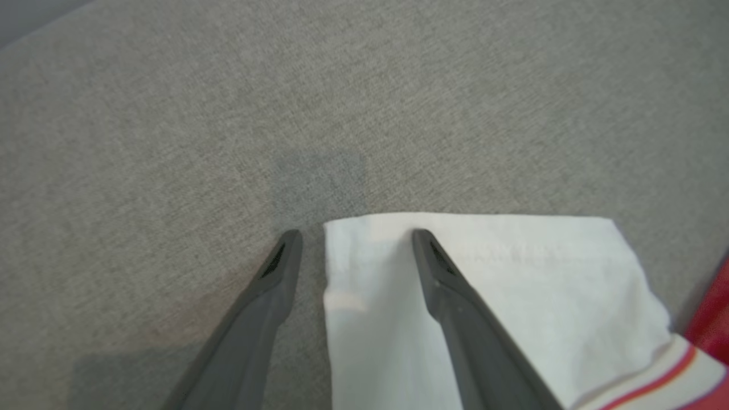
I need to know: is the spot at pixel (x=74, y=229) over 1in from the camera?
yes
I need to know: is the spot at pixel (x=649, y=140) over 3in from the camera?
yes
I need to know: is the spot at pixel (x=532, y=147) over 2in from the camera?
yes
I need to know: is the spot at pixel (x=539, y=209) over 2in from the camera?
yes
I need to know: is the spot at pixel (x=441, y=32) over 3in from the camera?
yes
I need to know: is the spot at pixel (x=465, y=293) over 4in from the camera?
no
